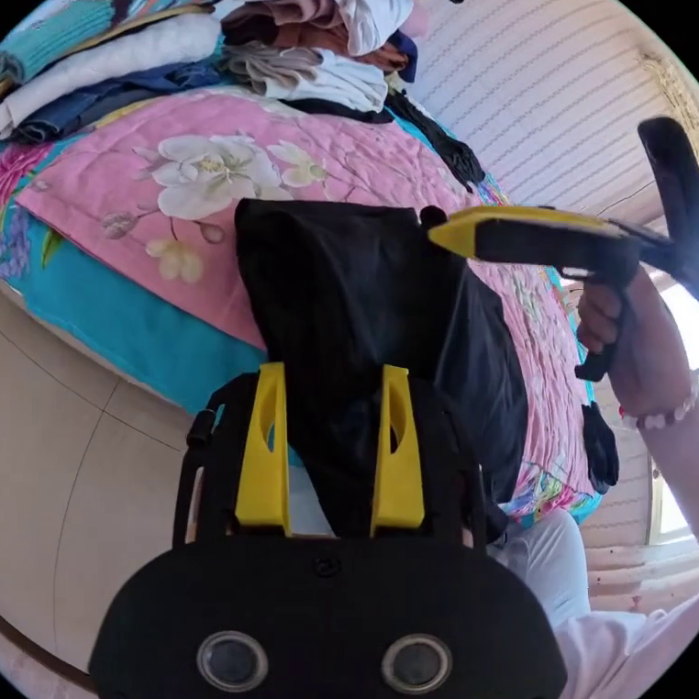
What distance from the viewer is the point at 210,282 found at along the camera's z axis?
0.530 feet

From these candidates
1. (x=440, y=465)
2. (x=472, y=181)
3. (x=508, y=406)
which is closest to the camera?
(x=440, y=465)

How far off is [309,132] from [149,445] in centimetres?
71.0

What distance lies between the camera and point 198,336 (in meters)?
0.16

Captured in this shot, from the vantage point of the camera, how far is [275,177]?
0.20 metres

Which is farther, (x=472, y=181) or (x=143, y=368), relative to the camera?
(x=472, y=181)

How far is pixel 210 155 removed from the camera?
0.17 m

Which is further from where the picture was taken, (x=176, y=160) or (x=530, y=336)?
(x=530, y=336)

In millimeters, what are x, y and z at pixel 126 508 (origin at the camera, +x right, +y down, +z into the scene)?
(-529, 373, 395)

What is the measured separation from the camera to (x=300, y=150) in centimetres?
23.8

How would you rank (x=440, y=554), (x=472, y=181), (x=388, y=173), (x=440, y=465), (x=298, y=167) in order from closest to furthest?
1. (x=440, y=554)
2. (x=440, y=465)
3. (x=298, y=167)
4. (x=388, y=173)
5. (x=472, y=181)

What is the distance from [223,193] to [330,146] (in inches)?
8.00

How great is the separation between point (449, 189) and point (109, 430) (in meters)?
1.02

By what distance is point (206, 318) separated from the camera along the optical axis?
0.532 feet

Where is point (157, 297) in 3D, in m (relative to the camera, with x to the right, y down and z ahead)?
(-0.133, -0.038, 0.149)

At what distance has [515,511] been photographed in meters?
0.42

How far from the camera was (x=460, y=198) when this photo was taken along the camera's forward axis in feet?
1.90

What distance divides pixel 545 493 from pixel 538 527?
0.371 ft

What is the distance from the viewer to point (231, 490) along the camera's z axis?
0.202 feet

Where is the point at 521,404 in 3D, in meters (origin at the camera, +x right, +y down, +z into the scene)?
(0.237, 0.072, 0.306)

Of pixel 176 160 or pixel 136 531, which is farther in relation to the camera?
pixel 136 531

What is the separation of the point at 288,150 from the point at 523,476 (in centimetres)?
57.2

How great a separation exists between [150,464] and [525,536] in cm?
92.6
